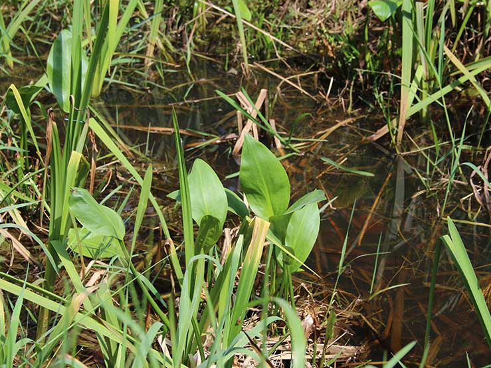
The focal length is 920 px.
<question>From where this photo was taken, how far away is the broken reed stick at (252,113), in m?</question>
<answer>The broken reed stick at (252,113) sits about 1.92m away.</answer>
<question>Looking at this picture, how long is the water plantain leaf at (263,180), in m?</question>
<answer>I'd say 0.13m.</answer>
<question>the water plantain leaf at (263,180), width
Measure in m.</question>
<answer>Probably around 0.07m.</answer>
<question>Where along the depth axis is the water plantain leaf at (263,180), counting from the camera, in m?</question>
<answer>It's roughly 1.43m from the lens.</answer>
